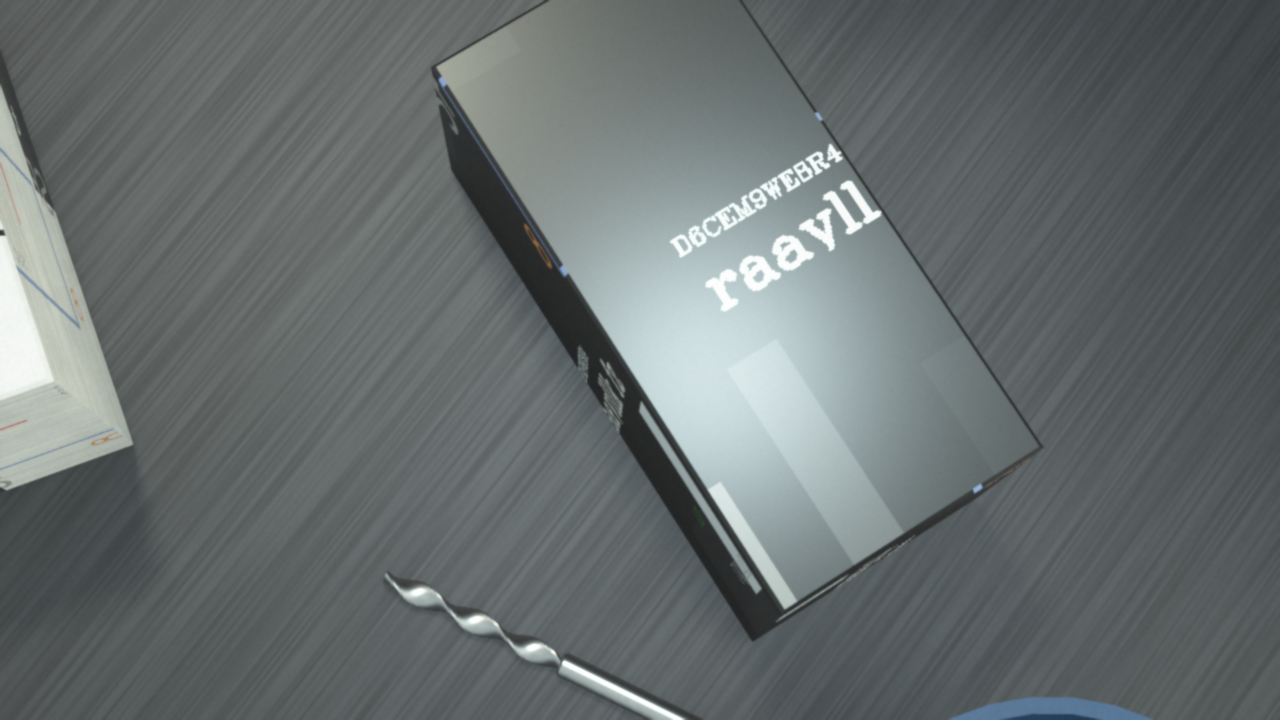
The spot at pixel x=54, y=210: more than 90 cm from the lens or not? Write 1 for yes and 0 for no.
0
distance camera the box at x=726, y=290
From where the picture was taken, the box at x=726, y=290 is about 40.8 cm away.
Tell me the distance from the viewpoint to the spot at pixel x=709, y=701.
The spot at pixel x=709, y=701 lies at roughly 46.3 cm from the camera.
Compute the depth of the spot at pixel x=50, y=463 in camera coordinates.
The distance from the camera to the spot at pixel x=50, y=463 is 45.8 cm.
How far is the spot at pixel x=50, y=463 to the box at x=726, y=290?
Straight-line distance, the spot at pixel x=50, y=463 to the box at x=726, y=290: 15.7 cm.
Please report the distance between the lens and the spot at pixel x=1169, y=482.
Seen from the camera, the spot at pixel x=1169, y=482 lies at a depth of 47.6 cm.
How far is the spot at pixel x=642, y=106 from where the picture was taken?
Seen from the camera, the spot at pixel x=642, y=106 lies at a depth of 41.5 cm.
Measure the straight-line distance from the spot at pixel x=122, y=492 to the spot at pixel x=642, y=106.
Measured in 3D, the distance from the spot at pixel x=122, y=492 to the spot at pixel x=642, y=106 is 14.9 cm.
